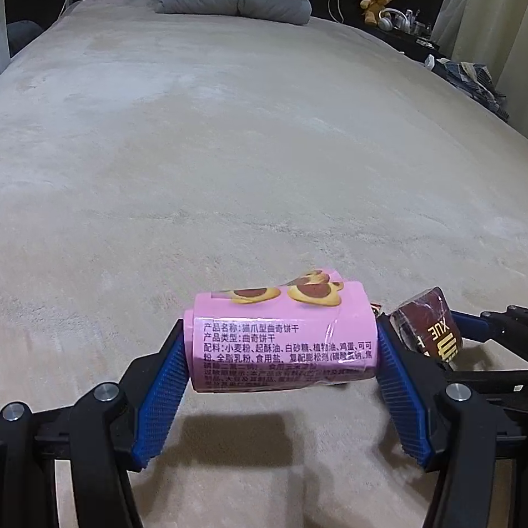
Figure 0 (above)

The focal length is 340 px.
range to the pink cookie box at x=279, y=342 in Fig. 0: 9.9 cm.
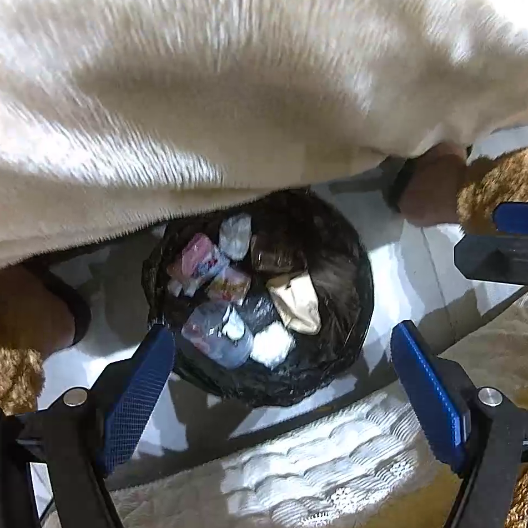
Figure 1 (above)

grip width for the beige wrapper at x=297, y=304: 5.6 cm.
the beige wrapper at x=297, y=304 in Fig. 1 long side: 8.2 cm.
